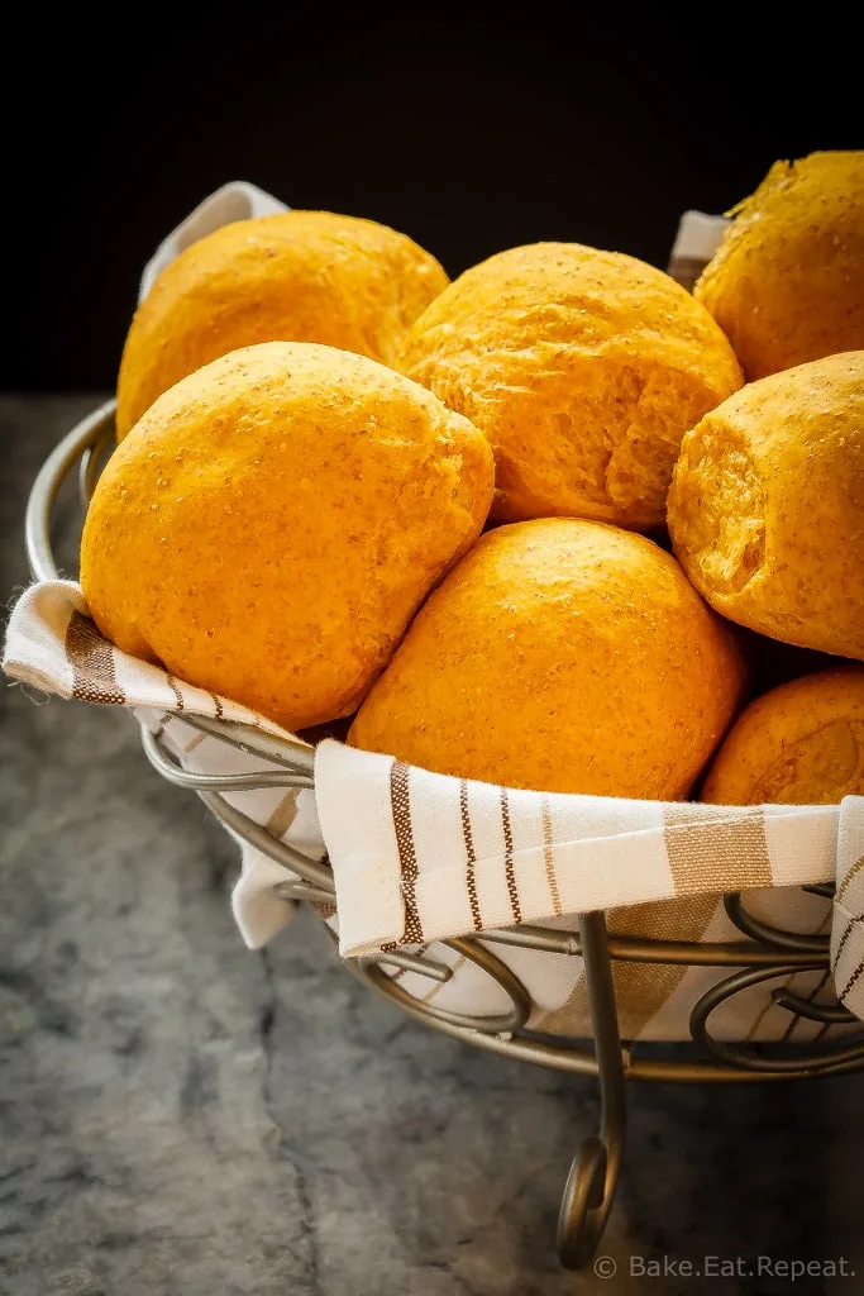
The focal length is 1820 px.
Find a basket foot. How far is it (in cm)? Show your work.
Location: (612, 1114)
Endpoints: (582, 1266), (602, 916)
Apparent size = √((602 − 582)² + (1266 − 916)²) = 351 px
Actual size ≈ 6.2 cm
Distance from the camera = focal length × actual size ÷ apparent size = 1820 × 6.2 ÷ 351 = 32.1 cm
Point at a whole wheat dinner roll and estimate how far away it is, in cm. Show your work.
Location: (280, 525)
Endpoints: (101, 630), (467, 420)
Apparent size = √((467 − 101)² + (630 − 420)²) = 422 px
Actual size ≈ 7.1 cm
Distance from the camera = focal length × actual size ÷ apparent size = 1820 × 7.1 ÷ 422 = 30.6 cm
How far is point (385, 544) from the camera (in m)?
0.31
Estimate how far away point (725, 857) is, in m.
0.28
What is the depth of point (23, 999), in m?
0.38
